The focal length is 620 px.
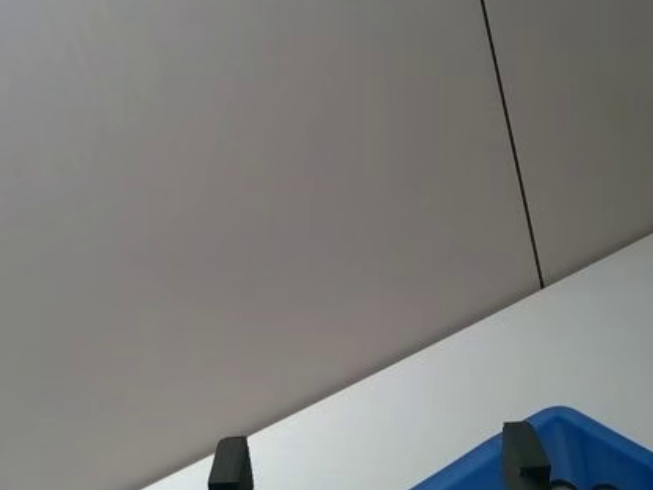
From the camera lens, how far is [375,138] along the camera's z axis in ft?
2.031

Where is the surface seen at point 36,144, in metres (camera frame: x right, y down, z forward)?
(-0.237, -0.082, 0.507)

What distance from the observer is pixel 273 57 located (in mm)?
569

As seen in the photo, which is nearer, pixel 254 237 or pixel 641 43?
pixel 254 237

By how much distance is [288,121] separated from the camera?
58.3 centimetres

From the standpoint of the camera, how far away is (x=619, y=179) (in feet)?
2.486

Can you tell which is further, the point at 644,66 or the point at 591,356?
the point at 644,66

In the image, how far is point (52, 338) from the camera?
20.84 inches

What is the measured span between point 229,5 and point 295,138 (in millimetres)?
130

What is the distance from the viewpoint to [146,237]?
0.543 m

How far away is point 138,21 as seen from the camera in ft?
1.712

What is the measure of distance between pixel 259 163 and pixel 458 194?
0.224m

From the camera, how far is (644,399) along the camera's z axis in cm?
48.7

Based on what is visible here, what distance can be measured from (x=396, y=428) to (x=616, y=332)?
0.235 metres

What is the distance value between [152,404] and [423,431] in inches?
9.86

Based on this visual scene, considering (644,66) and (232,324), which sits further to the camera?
(644,66)

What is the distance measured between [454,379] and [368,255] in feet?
0.489

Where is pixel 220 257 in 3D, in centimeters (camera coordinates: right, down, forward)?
(-9.7, 1.2, 56.8)

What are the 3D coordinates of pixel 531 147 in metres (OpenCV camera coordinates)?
(0.233, -0.110, 0.696)

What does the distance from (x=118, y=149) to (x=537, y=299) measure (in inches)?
18.68

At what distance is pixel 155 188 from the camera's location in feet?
1.788
